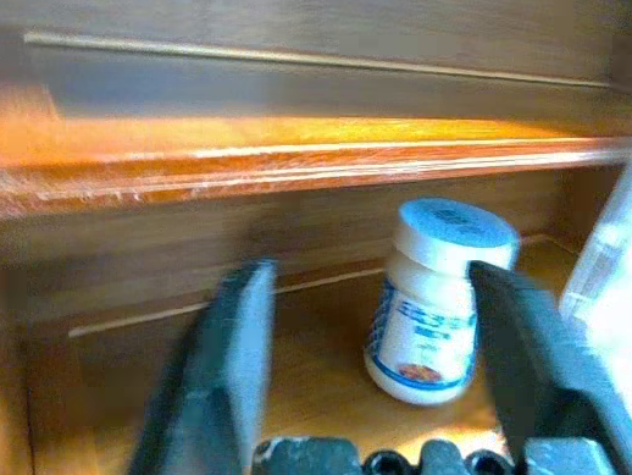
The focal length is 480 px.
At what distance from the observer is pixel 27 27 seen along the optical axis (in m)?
0.230

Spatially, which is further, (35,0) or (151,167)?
(35,0)

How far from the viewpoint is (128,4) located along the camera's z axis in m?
0.244

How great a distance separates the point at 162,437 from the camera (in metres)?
0.068

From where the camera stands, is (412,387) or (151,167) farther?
(412,387)

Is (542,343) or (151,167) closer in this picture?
(542,343)

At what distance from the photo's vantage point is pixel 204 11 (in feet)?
0.856

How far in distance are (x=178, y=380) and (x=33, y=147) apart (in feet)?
0.258

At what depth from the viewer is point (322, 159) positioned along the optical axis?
0.508 feet

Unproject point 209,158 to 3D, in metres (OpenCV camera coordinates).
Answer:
(-0.029, -0.022, 0.135)

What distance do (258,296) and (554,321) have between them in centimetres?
5.9

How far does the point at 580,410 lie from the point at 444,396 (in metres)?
0.216

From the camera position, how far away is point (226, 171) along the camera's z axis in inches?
5.52

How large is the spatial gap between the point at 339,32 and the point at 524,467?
0.289 m

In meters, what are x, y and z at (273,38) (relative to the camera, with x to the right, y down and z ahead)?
(-0.024, -0.116, 0.284)

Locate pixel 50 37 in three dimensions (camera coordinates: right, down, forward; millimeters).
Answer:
(-125, -95, 235)

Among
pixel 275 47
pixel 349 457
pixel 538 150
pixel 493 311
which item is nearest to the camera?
pixel 349 457

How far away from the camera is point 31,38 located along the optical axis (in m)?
0.232

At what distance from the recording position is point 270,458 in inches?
2.49

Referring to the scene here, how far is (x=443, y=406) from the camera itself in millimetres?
275

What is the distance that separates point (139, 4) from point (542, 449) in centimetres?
26.2

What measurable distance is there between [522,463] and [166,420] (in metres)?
0.050

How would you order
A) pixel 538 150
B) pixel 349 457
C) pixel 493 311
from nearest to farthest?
pixel 349 457 → pixel 493 311 → pixel 538 150
